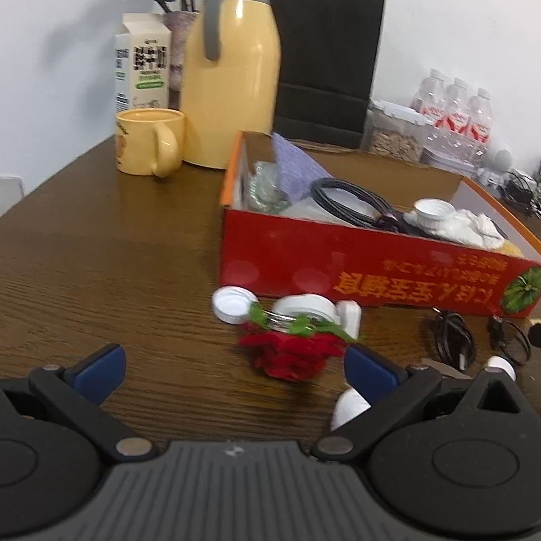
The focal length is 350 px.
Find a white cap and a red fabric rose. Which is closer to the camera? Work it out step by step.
White cap: pixel (234, 304), depth ≈ 23.8 cm
Red fabric rose: pixel (291, 352), depth ≈ 17.6 cm
Comparison: 17.6 < 23.8
Answer: red fabric rose
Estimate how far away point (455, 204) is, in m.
0.421
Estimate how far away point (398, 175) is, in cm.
42.1
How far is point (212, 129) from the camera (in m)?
0.449
